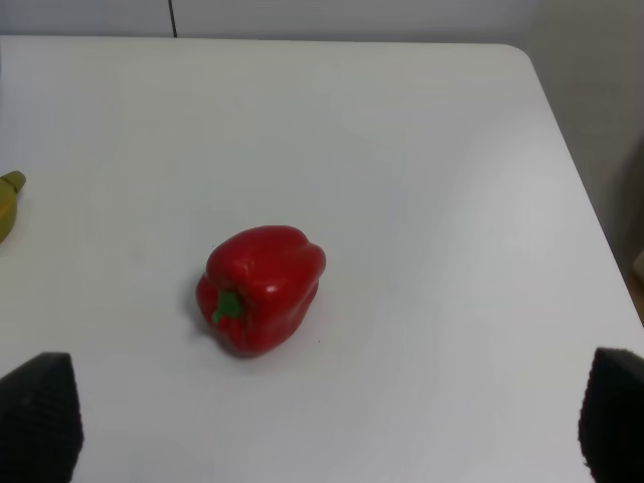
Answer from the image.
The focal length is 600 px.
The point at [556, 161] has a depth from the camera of fifty-five centimetres.
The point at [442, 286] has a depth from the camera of forty-six centimetres.
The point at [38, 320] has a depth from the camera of forty-four centimetres.
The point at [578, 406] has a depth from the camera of forty centimetres.
